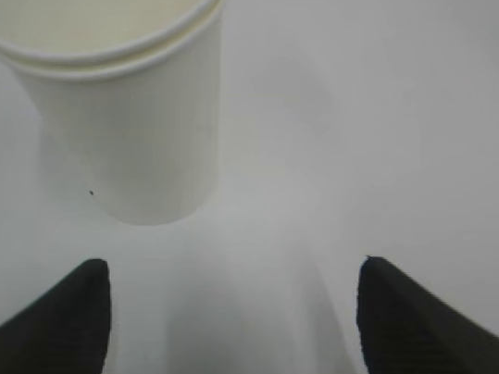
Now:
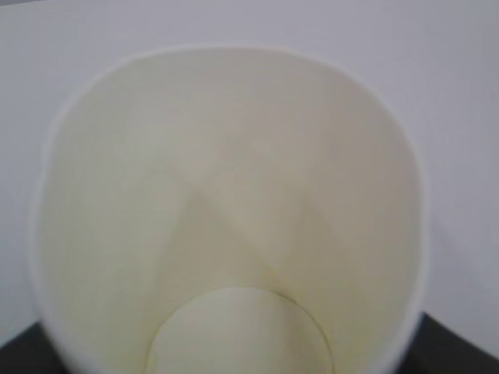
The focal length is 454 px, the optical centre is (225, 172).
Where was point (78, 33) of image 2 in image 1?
out of view
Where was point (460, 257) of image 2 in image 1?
[358, 84]
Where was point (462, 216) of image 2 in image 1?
[368, 60]
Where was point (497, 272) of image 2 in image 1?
[381, 93]
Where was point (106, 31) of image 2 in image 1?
out of view
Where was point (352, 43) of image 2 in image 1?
out of view
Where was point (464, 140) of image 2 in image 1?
[386, 10]
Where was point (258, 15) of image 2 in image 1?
out of view
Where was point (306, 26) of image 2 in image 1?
out of view
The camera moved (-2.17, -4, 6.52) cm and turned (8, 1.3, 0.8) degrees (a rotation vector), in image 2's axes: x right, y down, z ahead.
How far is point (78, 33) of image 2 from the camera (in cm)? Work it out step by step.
Same point in image 1: out of view, so can't triangulate
Estimated depth ≈ 29.5 cm
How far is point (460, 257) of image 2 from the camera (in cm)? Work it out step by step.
Same point in image 1: (358, 84)
Lens distortion: small
Corrected for the turn = (358, 84) rotated by (-8, -1.3, -0.8) degrees = (344, 147)
Parallax in x = 344 - 460 = -116 px
Pixels from centre = 344 - 225 = 119 px
Depth = (focal length · move right - pixels from centre · move ahead) / parallax = (454 · (-2.17) - 119 · 6.52) / (-116) = (-985.18 - 775.88) / (-116) = -1761.06 / (-116) = 15.2 cm
